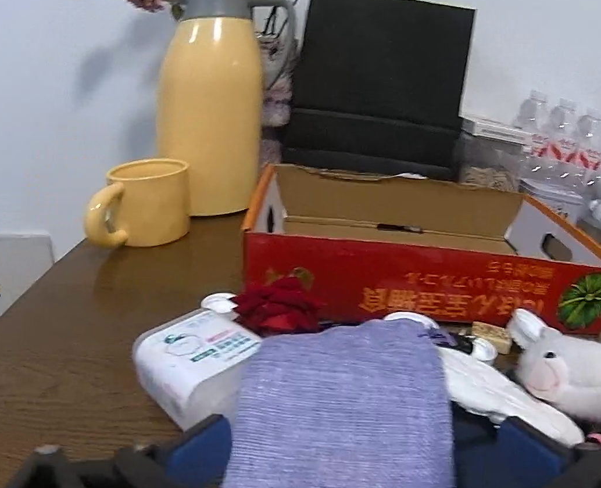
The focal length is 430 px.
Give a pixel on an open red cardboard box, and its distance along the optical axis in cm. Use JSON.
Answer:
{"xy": [424, 277], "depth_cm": 30.6}

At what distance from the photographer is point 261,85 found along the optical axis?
1.730 ft

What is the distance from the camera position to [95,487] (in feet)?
0.259

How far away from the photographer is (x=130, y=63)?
739 mm

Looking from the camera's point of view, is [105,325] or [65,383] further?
[105,325]

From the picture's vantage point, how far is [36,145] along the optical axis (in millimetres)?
810

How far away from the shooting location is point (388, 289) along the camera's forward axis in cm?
31.0

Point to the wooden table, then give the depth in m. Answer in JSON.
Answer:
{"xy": [75, 352], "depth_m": 0.277}

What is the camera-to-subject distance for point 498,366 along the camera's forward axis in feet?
0.925

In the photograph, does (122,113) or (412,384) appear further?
(122,113)

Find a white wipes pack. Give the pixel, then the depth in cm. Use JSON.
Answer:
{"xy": [191, 364], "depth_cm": 21.2}

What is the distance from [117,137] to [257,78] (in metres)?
0.418

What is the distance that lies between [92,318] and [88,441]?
135 millimetres

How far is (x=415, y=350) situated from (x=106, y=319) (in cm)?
24.1

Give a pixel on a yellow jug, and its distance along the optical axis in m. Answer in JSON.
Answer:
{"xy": [208, 114], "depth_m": 0.493}

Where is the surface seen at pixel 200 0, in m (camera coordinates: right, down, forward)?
(-0.132, -0.303, 0.463)

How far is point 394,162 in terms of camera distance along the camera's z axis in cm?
65.6

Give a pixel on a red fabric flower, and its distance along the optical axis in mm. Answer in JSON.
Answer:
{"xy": [278, 306], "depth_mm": 267}

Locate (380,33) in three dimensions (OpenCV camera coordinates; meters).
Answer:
(0.107, -0.324, 0.593)

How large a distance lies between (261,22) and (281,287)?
511 mm

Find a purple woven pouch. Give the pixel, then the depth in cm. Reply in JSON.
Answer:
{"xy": [342, 428], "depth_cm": 17.9}

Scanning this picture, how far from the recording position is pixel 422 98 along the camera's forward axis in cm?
61.5

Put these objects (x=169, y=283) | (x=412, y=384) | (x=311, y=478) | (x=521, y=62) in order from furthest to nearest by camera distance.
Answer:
(x=521, y=62), (x=169, y=283), (x=412, y=384), (x=311, y=478)
